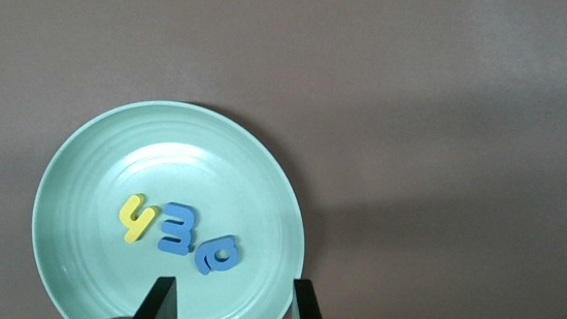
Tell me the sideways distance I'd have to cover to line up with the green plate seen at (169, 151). 2.2 inches to the left.
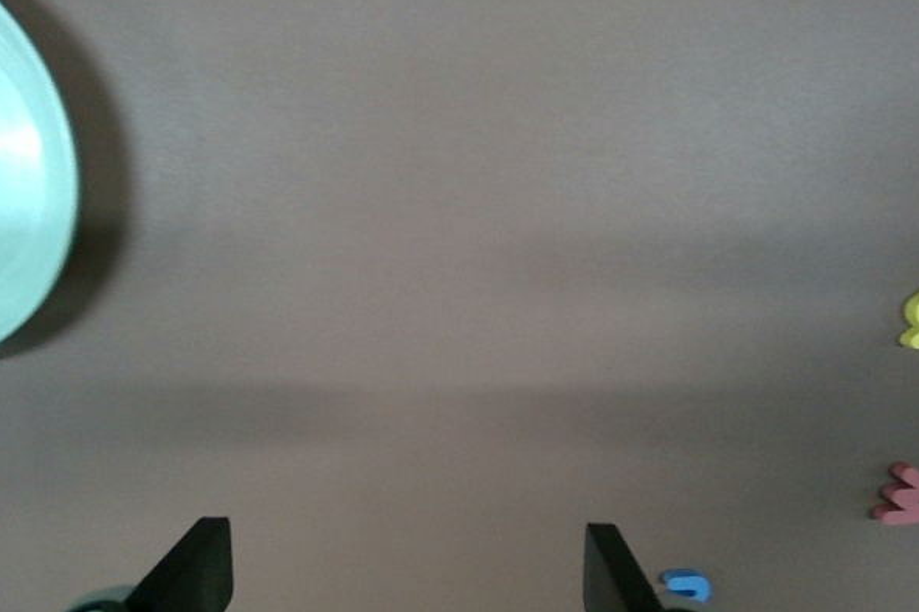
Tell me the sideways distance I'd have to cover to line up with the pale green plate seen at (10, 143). 7.8 inches to the left.
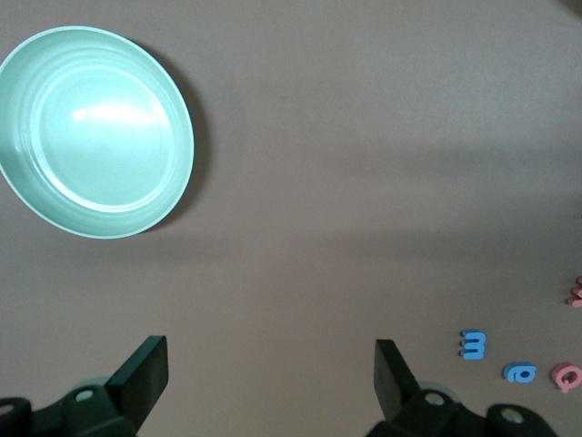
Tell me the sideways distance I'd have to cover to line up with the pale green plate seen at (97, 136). 7.5 inches to the left.
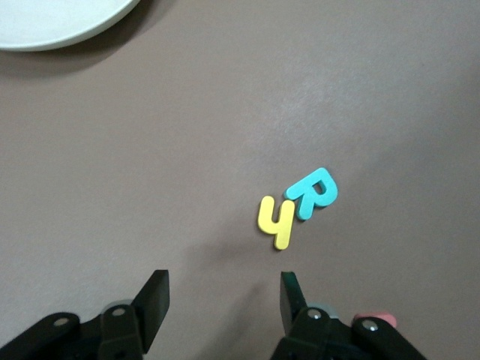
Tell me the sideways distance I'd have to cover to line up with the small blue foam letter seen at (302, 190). 2.0 inches to the right.
